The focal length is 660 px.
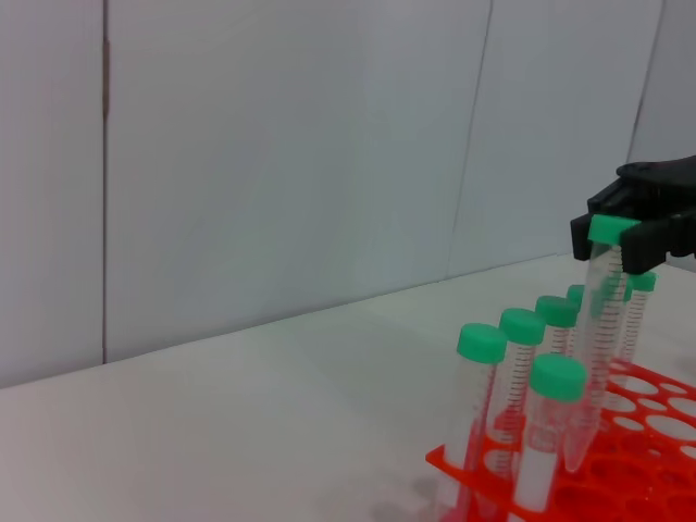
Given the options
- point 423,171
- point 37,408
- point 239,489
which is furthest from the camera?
point 423,171

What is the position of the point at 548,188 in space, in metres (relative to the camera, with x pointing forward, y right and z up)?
(0.822, 0.257, 0.093)

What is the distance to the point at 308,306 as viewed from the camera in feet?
2.00

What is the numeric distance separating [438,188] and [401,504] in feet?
1.27

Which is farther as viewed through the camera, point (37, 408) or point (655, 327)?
point (655, 327)

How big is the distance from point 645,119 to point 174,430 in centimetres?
79.4

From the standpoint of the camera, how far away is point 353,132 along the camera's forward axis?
578 mm

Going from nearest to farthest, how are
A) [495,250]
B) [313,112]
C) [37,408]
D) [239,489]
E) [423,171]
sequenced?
[239,489]
[37,408]
[313,112]
[423,171]
[495,250]

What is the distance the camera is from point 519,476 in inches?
11.18

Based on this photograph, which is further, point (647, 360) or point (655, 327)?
point (655, 327)

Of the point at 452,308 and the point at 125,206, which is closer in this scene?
the point at 125,206

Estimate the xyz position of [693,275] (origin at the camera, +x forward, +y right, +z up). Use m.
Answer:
(0.887, 0.467, -0.016)

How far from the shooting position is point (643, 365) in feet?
1.90

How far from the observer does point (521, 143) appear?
75.2 centimetres

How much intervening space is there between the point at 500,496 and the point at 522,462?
22 millimetres

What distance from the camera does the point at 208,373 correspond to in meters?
0.47

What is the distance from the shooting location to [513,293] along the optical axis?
72.4cm

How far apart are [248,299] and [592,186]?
548 millimetres

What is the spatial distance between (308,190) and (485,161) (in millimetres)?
245

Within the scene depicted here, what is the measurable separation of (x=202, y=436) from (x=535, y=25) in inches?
21.53

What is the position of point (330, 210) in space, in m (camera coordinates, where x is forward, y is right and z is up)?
(0.589, -0.010, 0.048)

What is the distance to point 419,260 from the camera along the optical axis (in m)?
0.70

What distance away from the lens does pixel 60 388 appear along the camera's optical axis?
1.417 feet
